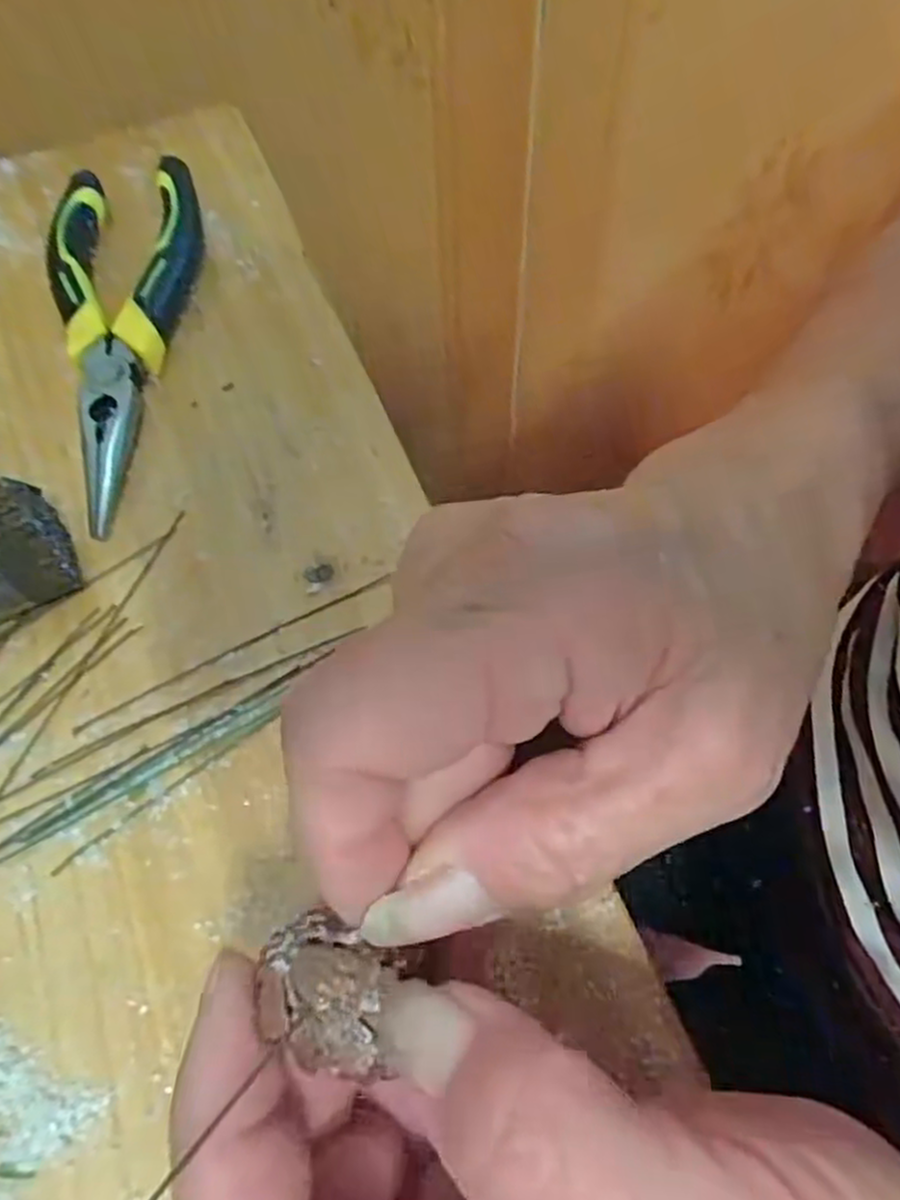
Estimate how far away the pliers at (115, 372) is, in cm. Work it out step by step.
Edge pixels: (64, 190), (116, 517)
Actual size across the view ≈ 11.6 cm
Size in the image = √((116 - 64)² + (517 - 190)²) = 331 px
Focal length ≈ 750 px
Depth = focal length · actual size / size in the image = 750 · 11.6 / 331 = 26.3 cm
